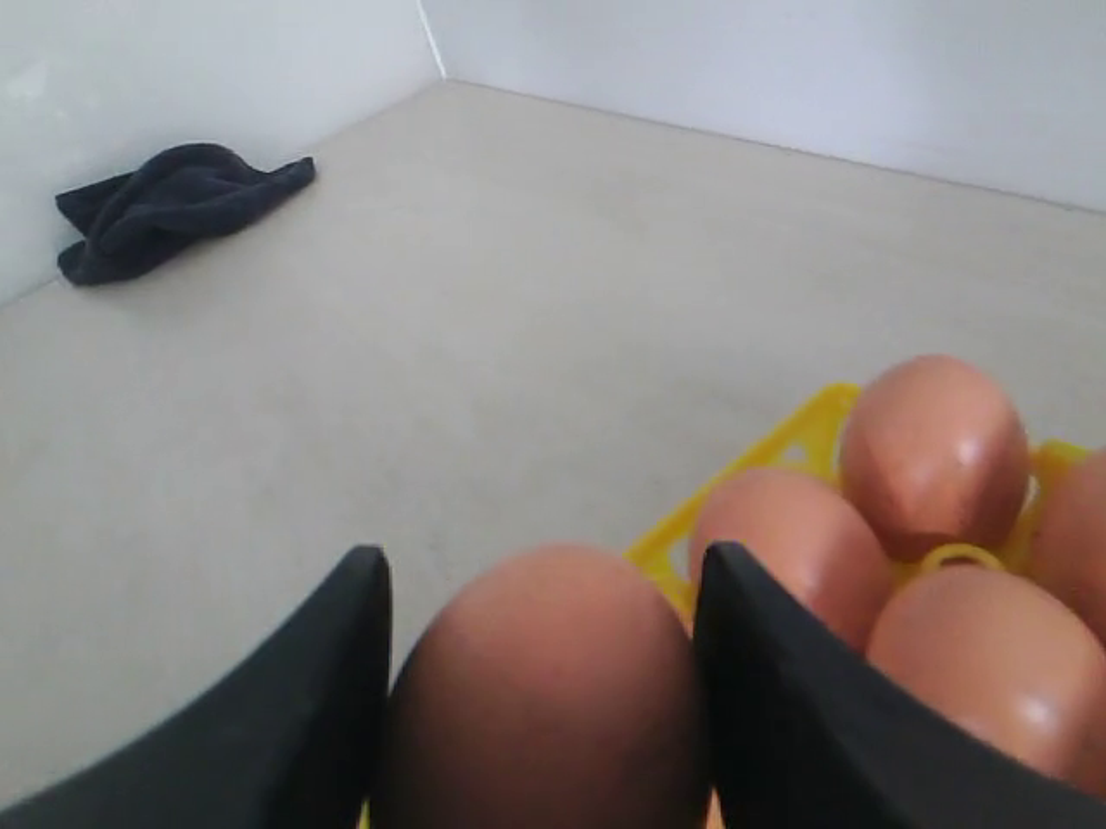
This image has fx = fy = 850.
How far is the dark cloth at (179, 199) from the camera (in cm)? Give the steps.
Actual size ≈ 8.0 cm
Opposite edges: (160, 154), (198, 243)
Size in pixels = √((198 − 160)² + (243 − 154)²) = 97 px
Depth = focal length × actual size ÷ size in pixels = 850 × 8.0 ÷ 97 = 70.1 cm
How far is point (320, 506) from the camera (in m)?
0.364
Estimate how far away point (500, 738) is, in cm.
9.0
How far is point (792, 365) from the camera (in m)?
0.342
